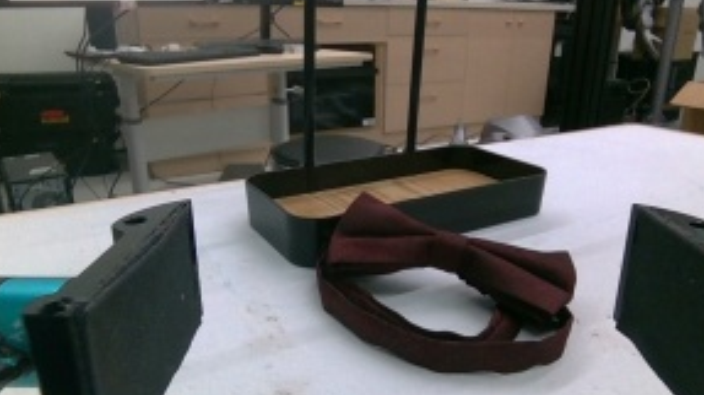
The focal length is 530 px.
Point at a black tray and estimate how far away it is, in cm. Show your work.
Location: (464, 209)
Opposite edges: (252, 224), (543, 182)
Size in pixels = √((543 − 252)² + (224 − 182)²) = 294 px
Actual size ≈ 20.0 cm
Depth = focal length × actual size ÷ size in pixels = 530 × 20.0 ÷ 294 = 36.1 cm
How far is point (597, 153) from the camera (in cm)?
54.9
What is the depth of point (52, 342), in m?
0.060
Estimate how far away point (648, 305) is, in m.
0.088
